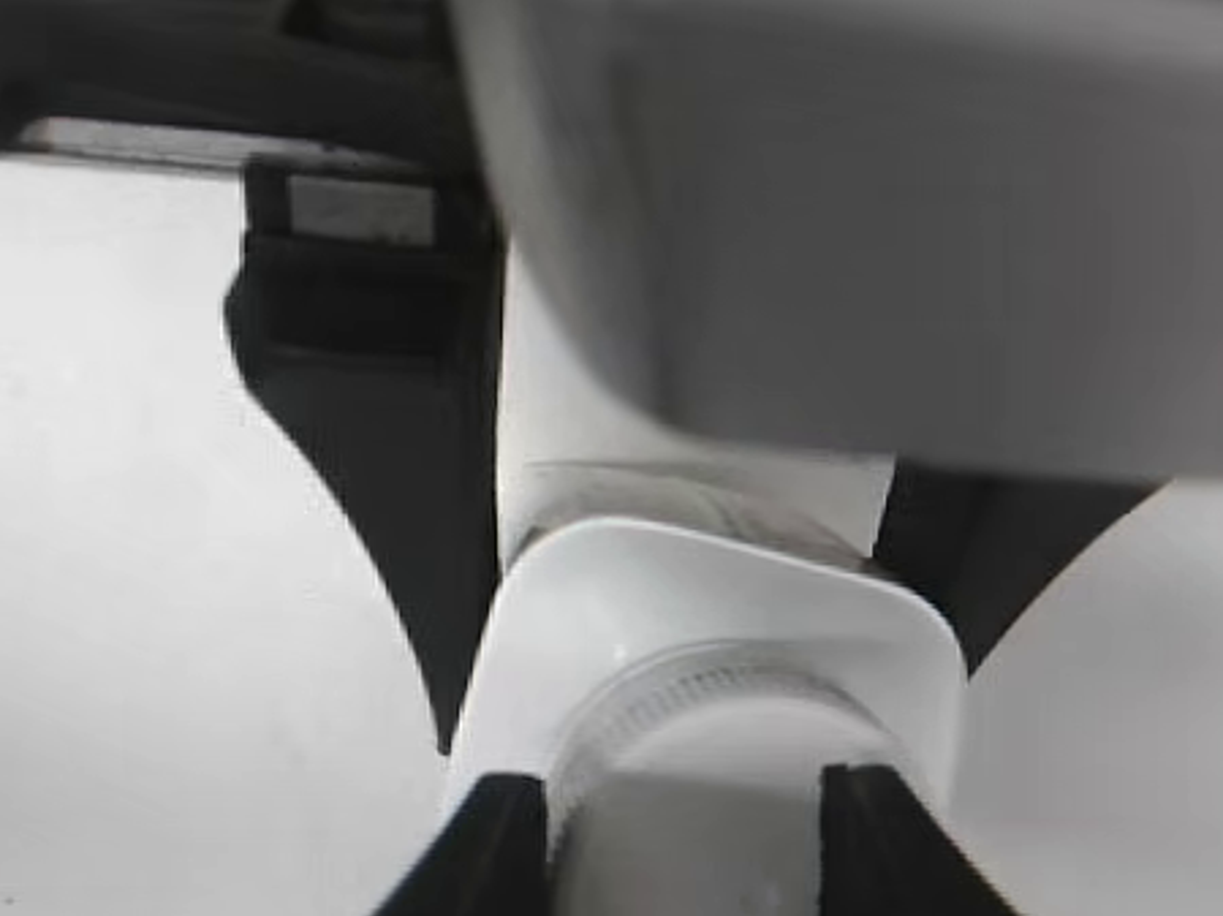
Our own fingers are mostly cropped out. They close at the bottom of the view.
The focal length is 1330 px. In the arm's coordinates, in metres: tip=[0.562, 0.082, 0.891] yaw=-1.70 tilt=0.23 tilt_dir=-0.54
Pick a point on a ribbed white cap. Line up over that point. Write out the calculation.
Ribbed white cap: pixel (683, 876)
Going straight down, the gripper lands at: (688, 874)
Offset right in the image ~ -0.001 m
Offset up in the image ~ 0.003 m
Image right, in the arm's axes = (cos(yaw), sin(yaw)) = (cos(-1.70), sin(-1.70)) = (-0.129, -0.992)
Image up, in the arm's axes = (-sin(yaw), cos(yaw)) = (0.992, -0.129)
Move = offset right * image right + offset up * image up = -0.001 * (-0.129, -0.992) + 0.003 * (0.992, -0.129) = (0.003, 0.001) m
Goal = tip + move = (0.562, 0.082) + (0.003, 0.001) = (0.565, 0.083) m
Length of the move = sqrt(0.003**2 + 0.001**2) = 0.003 m
Lined up already (within 0.02 m)? 0.003 < 0.02, so yes
